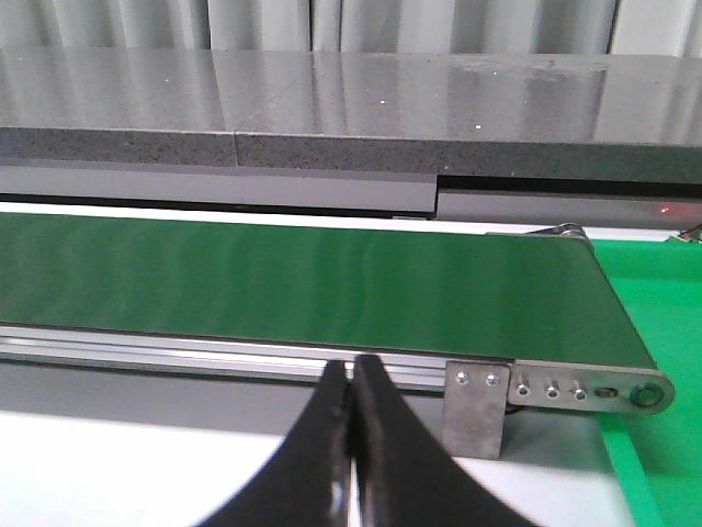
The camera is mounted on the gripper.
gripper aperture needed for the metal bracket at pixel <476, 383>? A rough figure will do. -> 3 cm
